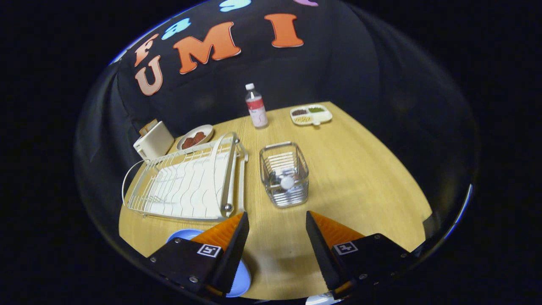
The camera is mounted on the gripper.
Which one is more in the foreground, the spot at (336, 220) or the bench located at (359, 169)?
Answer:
spot at (336, 220)
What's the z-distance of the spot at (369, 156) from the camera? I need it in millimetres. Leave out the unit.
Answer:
290
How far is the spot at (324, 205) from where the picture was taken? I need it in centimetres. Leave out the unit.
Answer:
22.8
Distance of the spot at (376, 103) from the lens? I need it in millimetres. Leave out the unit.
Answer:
590
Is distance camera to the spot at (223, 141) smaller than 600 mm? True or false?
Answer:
True
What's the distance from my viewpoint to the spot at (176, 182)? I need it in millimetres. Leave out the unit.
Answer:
337
